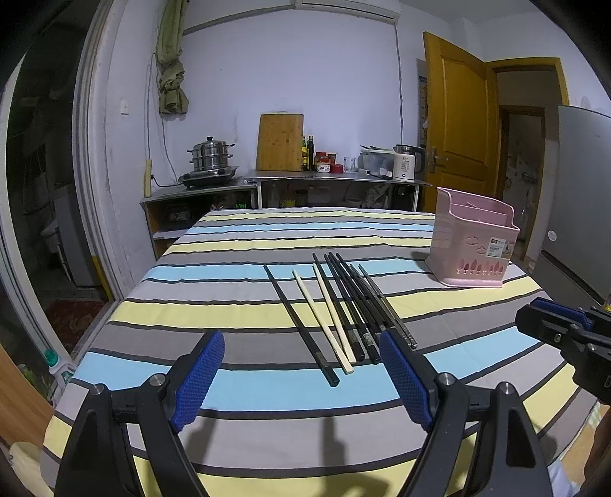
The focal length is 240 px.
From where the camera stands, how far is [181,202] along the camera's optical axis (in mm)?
1355

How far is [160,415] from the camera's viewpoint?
52mm

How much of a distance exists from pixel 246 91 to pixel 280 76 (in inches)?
11.03

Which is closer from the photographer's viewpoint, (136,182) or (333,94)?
(136,182)

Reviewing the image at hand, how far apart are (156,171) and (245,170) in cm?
66.2

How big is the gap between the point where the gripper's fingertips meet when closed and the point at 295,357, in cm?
10.0

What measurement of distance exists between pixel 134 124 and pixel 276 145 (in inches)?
38.92

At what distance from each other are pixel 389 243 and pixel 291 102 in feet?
4.98

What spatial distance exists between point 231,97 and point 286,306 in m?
1.74

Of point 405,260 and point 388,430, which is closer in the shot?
point 388,430

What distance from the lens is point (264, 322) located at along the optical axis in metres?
0.26

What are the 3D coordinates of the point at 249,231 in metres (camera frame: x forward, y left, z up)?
(0.513, 0.119, 0.081)

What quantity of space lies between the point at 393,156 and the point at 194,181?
1.30 metres

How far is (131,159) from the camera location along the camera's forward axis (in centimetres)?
96.7

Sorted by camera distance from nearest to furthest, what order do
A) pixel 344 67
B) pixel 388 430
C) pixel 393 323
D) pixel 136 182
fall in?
pixel 388 430 < pixel 393 323 < pixel 136 182 < pixel 344 67

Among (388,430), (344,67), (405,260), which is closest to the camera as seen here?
(388,430)

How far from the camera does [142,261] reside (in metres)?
1.22

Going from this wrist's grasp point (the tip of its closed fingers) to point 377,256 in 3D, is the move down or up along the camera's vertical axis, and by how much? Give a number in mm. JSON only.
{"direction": "up", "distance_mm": 54}

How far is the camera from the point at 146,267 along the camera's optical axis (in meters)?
1.27

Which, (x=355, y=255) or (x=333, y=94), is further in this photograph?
(x=333, y=94)

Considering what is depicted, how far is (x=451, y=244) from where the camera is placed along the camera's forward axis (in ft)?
0.99

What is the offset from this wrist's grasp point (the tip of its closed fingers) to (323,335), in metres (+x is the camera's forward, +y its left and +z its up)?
(0.112, -0.022, -0.037)

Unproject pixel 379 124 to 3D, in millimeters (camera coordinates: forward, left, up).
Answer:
(1525, -599, 1122)

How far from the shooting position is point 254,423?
0.502ft

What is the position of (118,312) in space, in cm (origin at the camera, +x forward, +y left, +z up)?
(25.0, 25.8, -6.3)

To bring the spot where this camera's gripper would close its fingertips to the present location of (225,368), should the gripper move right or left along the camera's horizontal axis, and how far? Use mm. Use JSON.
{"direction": "left", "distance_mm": 73}

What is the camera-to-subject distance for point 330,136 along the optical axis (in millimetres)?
1552
